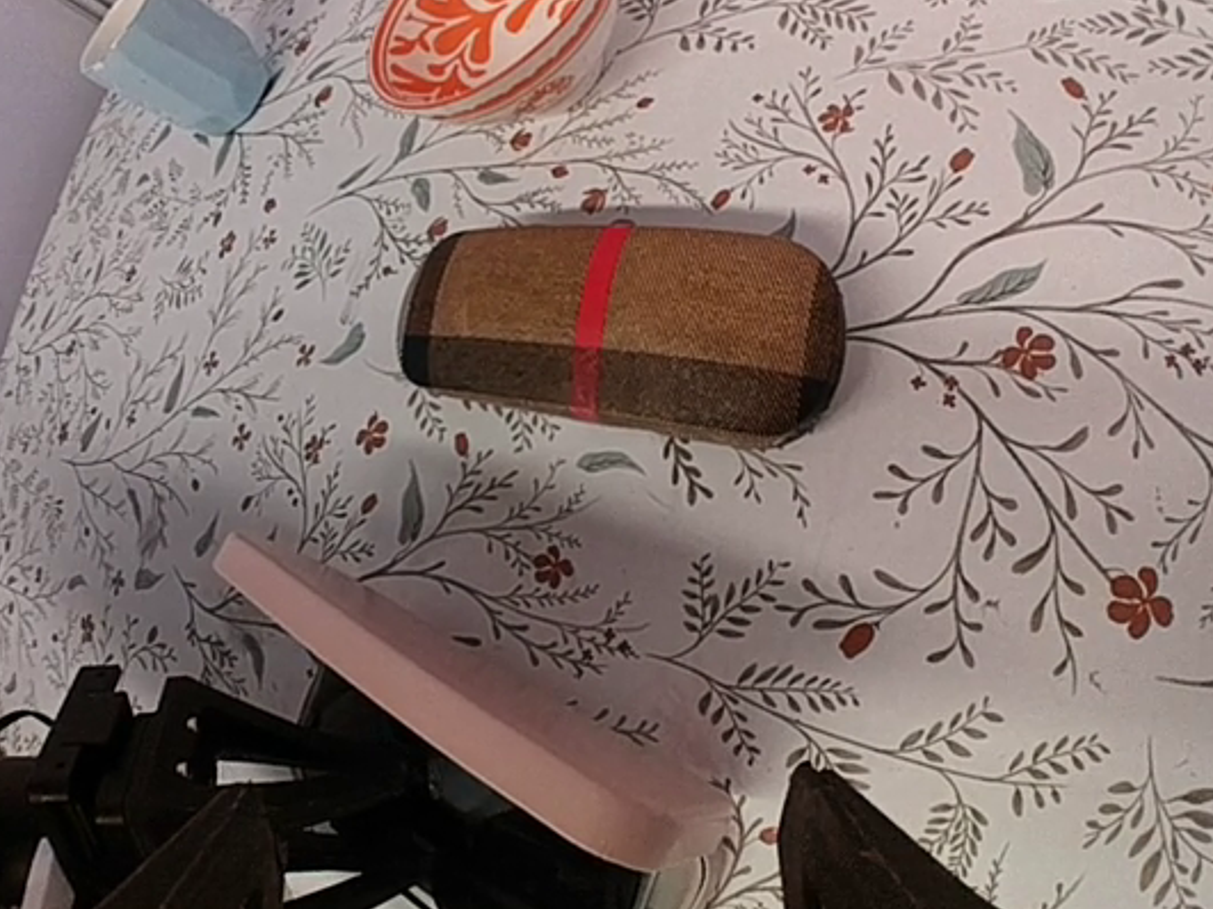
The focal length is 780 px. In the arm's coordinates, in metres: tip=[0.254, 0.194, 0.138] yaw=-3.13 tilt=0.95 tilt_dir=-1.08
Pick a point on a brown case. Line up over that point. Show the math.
Brown case: at (686, 332)
Where the gripper would land: (787, 748)
Gap right in the picture ≈ -0.006 m
Gap up in the picture ≈ 0.113 m
Picture right, in the arm's axes = (cos(yaw), sin(yaw)) = (cos(-3.13), sin(-3.13)) = (-1.000, -0.012)
Picture up, in the arm's axes = (-sin(yaw), cos(yaw)) = (0.012, -1.000)
Move = gap right · picture right + gap up · picture up = -0.006 · (-1.000, -0.012) + 0.113 · (0.012, -1.000) = (0.007, -0.113) m
Target = tip + move = (0.254, 0.194) + (0.007, -0.113) = (0.261, 0.081) m
Distance to move = √(0.007² + (-0.113)²) = 0.113 m
Lined up before the move (within 0.02 m)? 0.113 ≥ 0.02, so no
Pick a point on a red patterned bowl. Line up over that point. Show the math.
Red patterned bowl: at (499, 28)
Where the gripper would land: (787, 748)
Gap right in the picture ≈ -0.078 m
Gap up in the picture ≈ 0.299 m
Picture right, in the arm's axes = (cos(yaw), sin(yaw)) = (cos(-3.13), sin(-3.13)) = (-1.000, -0.012)
Picture up, in the arm's axes = (-sin(yaw), cos(yaw)) = (0.012, -1.000)
Move = gap right · picture right + gap up · picture up = -0.078 · (-1.000, -0.012) + 0.299 · (0.012, -1.000) = (0.082, -0.298) m
Target = tip + move = (0.254, 0.194) + (0.082, -0.298) = (0.336, -0.104) m
Distance to move = √(0.082² + (-0.298)²) = 0.309 m
Lined up before the move (within 0.02 m)? 0.309 ≥ 0.02, so no
